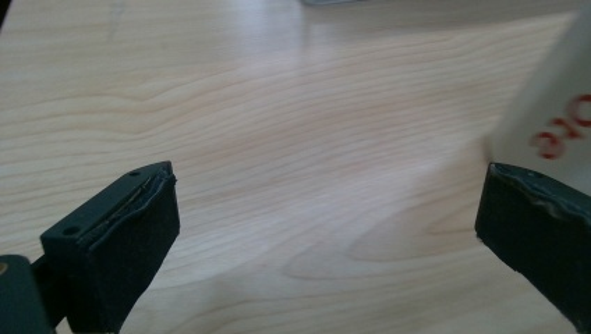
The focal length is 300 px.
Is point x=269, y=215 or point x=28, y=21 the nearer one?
point x=269, y=215
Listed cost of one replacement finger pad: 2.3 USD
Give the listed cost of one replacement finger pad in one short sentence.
One replacement finger pad is listed at 2.3 USD.
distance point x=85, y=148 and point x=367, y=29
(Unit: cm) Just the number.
20.8
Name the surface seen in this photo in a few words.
Light wood-grain tabletop
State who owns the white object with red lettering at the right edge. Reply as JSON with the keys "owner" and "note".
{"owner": null, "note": "The photo doesn't show who owns it, so I can't tell."}
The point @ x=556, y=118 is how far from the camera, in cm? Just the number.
11.9
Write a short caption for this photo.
Gripper's-eye view, open jaws
